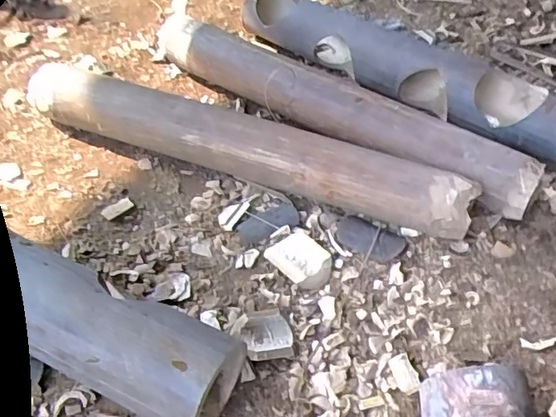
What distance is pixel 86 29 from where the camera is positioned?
0.764m

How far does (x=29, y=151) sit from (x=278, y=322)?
1.109ft

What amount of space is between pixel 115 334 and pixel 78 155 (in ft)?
0.925

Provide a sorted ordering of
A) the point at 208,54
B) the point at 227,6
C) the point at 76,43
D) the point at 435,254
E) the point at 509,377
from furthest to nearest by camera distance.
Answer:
1. the point at 227,6
2. the point at 76,43
3. the point at 208,54
4. the point at 435,254
5. the point at 509,377

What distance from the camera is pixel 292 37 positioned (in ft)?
2.369

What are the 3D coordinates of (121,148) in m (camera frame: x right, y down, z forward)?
(-0.168, -0.064, 0.601)

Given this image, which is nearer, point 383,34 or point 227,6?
point 383,34

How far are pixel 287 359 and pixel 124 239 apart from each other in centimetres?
19.4

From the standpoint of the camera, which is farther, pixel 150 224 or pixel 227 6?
pixel 227 6

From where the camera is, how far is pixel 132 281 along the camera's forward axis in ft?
1.599

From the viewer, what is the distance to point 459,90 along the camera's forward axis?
60.2cm

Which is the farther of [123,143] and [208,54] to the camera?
[208,54]

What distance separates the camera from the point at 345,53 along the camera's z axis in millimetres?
723

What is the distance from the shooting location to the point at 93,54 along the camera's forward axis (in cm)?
72.2

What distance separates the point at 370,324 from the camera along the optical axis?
0.465 meters

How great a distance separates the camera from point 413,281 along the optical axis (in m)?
0.496

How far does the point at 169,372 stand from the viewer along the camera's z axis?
0.356m

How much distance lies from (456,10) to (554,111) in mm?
373

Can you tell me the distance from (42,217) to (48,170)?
70 millimetres

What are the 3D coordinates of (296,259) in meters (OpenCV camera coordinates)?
(0.016, 0.045, 0.498)

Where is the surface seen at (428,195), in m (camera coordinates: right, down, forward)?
(0.132, -0.012, 0.491)

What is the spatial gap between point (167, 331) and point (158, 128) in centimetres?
24.6

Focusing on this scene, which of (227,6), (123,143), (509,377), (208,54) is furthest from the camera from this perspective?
(227,6)
